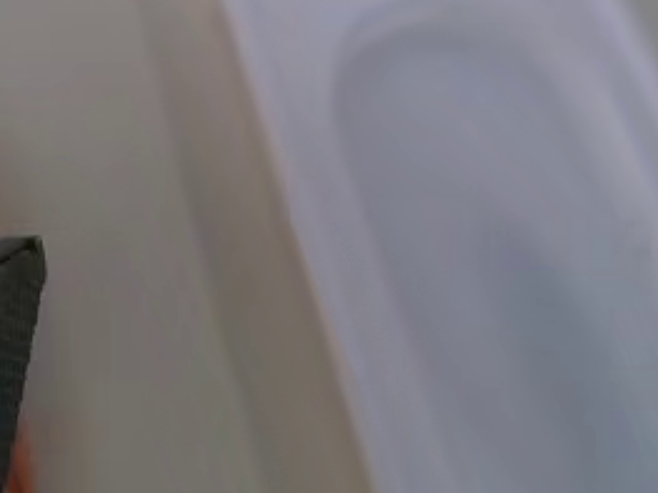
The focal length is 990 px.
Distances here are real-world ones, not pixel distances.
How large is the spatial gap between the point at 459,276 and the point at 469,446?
3.2cm

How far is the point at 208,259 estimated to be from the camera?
173 millimetres

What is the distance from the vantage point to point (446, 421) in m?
0.170

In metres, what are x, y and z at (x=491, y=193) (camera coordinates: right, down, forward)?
(0.032, -0.011, 0.194)

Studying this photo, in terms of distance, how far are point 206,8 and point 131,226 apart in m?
0.053

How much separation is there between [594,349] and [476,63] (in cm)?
6.6

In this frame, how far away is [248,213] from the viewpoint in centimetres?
17.9

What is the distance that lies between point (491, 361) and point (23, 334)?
9.9cm

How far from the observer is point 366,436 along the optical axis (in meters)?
0.165

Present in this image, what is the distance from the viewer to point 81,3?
0.632 feet

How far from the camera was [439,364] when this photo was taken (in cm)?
17.4

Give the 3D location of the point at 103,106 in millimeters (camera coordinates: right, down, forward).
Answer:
(-42, -26, 183)

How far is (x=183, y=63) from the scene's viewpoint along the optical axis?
7.55 inches

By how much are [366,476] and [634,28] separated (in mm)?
126

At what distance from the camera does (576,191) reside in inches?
7.88

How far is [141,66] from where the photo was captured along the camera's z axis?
189 mm

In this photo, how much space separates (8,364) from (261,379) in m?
0.076

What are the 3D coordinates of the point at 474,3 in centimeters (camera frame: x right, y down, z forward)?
(3.2, -5.4, 21.7)
